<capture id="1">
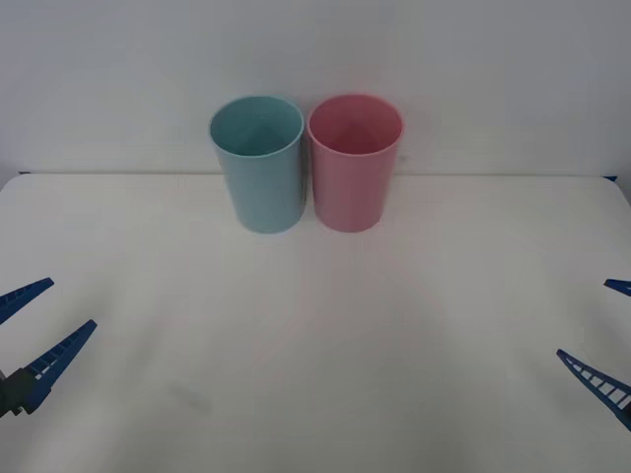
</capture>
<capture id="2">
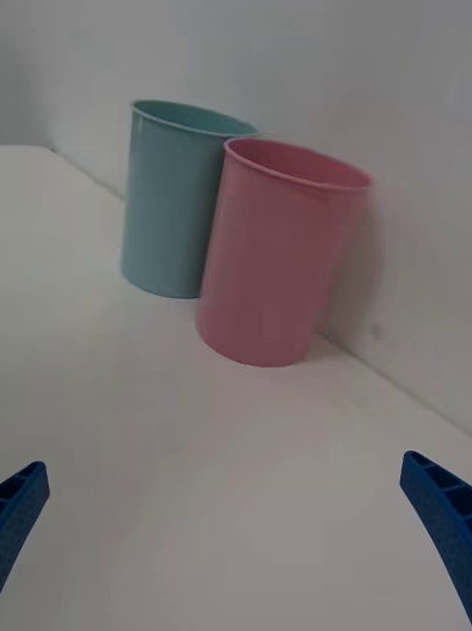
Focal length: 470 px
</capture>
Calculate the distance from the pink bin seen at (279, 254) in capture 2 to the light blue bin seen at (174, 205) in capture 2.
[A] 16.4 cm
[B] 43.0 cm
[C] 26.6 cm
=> [A]
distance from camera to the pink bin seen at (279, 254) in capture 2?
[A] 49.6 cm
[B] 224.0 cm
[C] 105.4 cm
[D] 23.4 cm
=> [A]
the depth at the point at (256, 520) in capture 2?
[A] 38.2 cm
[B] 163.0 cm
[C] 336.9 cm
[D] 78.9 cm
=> [A]
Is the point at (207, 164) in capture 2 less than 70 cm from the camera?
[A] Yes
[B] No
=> [A]
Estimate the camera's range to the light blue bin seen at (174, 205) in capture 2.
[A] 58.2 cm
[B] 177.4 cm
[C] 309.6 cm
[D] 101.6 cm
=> [A]
